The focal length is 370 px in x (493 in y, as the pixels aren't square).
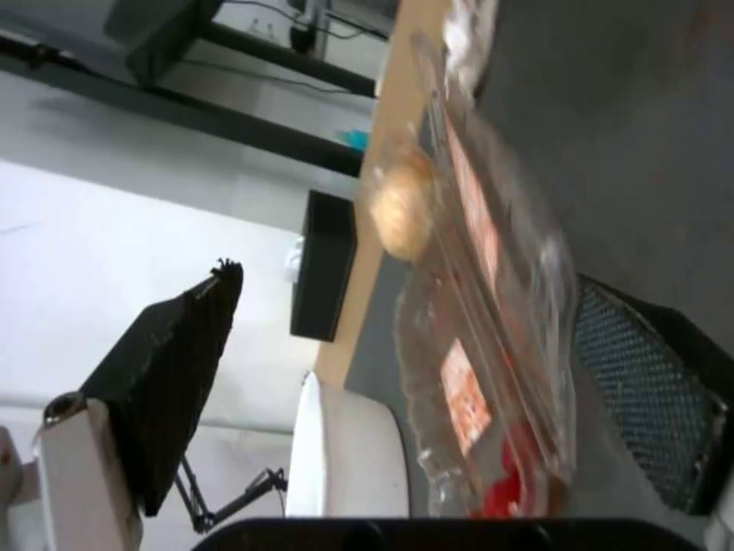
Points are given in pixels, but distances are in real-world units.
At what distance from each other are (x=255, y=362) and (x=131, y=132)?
495 mm

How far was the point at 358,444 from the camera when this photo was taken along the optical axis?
0.35 meters

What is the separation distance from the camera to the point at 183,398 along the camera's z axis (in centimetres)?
8.9

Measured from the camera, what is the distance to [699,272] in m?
0.14

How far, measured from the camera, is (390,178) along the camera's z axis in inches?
14.75

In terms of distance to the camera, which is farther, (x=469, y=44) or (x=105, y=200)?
(x=105, y=200)

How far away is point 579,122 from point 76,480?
0.774 feet

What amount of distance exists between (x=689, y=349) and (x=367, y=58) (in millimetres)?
1839

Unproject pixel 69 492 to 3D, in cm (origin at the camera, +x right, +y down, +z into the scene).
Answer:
(-4.8, 2.7, 6.0)

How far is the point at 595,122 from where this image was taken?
193 millimetres

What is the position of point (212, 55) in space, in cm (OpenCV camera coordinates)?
(-48.0, -50.4, 116.3)

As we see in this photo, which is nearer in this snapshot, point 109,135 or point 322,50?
point 109,135

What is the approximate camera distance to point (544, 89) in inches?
9.23

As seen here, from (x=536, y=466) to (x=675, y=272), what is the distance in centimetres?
9.4

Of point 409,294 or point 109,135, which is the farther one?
point 109,135

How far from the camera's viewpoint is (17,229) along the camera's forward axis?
73.2 cm

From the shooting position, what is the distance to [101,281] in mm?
813

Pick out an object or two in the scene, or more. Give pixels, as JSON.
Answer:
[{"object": "clear hinged tray", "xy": [490, 345]}]
